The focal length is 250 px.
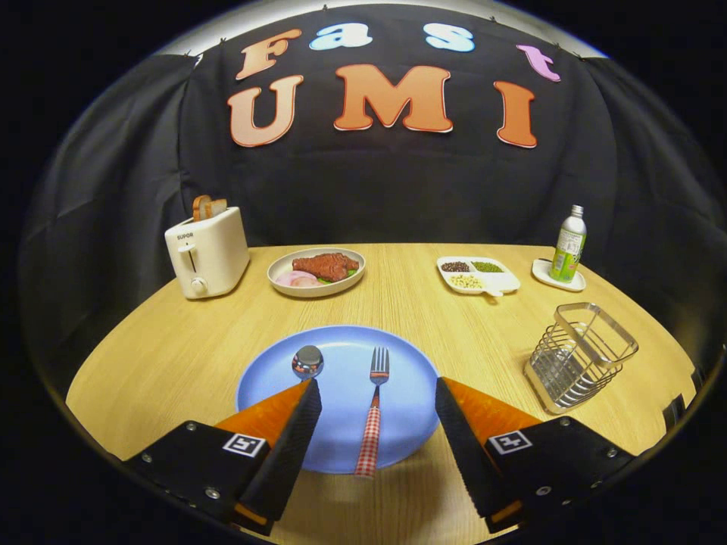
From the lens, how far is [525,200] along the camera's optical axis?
0.674m

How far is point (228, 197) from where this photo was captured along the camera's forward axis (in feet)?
2.561

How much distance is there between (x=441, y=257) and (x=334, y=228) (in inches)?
15.55

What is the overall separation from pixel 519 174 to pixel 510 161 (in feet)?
0.198

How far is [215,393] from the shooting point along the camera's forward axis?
8.43 inches

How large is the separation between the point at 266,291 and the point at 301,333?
20.3 centimetres

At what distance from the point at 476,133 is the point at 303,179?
1.863 feet

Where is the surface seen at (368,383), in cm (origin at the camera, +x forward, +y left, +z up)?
(24.1, -0.4, -13.6)

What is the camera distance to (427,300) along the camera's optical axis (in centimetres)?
40.4

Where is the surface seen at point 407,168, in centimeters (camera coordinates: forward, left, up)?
(67.2, -12.5, 35.7)

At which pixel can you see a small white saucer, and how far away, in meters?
[575,285], 0.390 meters

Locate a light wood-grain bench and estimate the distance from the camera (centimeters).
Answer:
[206, 356], 27.2 centimeters

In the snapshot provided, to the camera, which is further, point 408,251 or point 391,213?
point 391,213

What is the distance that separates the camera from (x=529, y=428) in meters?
0.059

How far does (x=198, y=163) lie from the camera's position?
0.709m

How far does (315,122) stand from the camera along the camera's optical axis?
0.623 m

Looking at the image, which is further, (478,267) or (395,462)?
(478,267)

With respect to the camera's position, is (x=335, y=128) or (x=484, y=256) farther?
(x=335, y=128)

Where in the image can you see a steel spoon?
(308,361)

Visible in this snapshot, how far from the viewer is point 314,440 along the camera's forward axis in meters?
0.170
